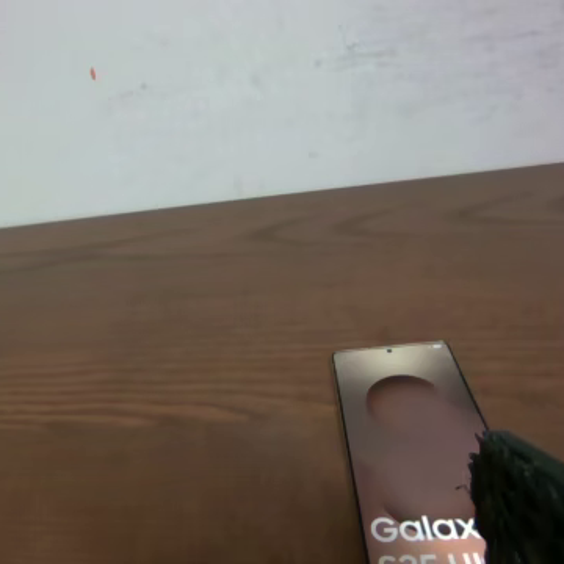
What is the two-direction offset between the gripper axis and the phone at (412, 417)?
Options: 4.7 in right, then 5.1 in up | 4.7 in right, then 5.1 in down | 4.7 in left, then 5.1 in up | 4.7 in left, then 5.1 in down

4.7 in right, then 5.1 in down

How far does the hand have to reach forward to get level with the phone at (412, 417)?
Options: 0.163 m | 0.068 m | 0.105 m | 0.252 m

0.163 m

